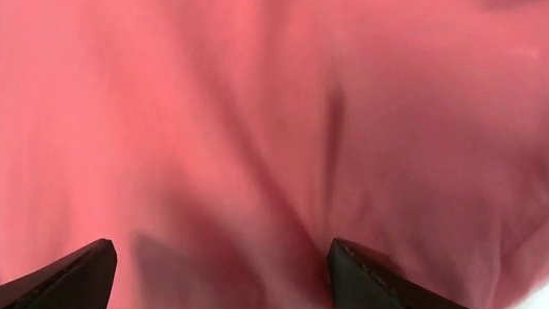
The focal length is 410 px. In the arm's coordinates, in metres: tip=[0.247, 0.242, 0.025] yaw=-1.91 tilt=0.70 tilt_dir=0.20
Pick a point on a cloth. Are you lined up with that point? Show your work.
Cloth: at (219, 110)
Going straight down, the gripper lands at: (227, 245)
Error right in the image ≈ -0.004 m
Error up in the image ≈ 0.050 m
Image right, in the arm's axes = (cos(yaw), sin(yaw)) = (cos(-1.91), sin(-1.91)) = (-0.333, -0.943)
Image up, in the arm's axes = (-sin(yaw), cos(yaw)) = (0.943, -0.333)
Move = error right × image right + error up × image up = -0.004 × (-0.333, -0.943) + 0.050 × (0.943, -0.333) = (0.048, -0.013) m
Goal = tip + move = (0.247, 0.242) + (0.048, -0.013) = (0.295, 0.229) m
Length of the move = √(0.048² + (-0.013)²) = 0.050 m
Lined up (within 0.02 m)? 0.050 ≥ 0.02, so no
